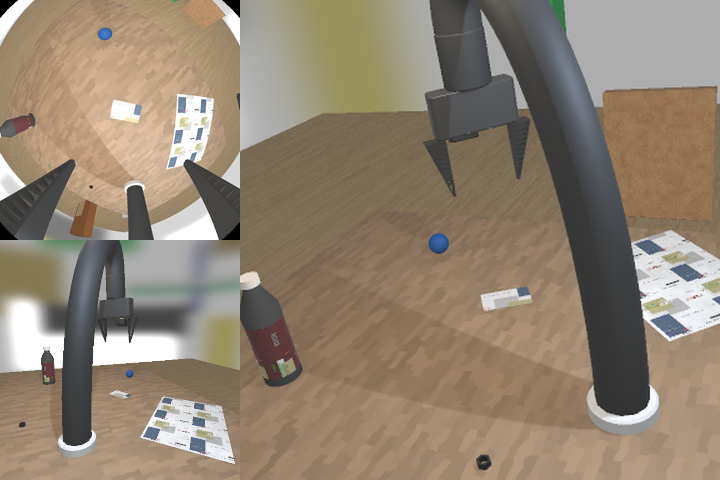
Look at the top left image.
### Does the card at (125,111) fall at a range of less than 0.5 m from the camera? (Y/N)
Y

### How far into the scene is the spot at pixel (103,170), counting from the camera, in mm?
337

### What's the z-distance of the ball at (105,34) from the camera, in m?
0.195

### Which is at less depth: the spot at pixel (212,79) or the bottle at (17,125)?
bottle at (17,125)

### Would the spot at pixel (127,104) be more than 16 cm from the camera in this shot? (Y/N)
Y

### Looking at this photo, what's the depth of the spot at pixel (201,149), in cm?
32.4

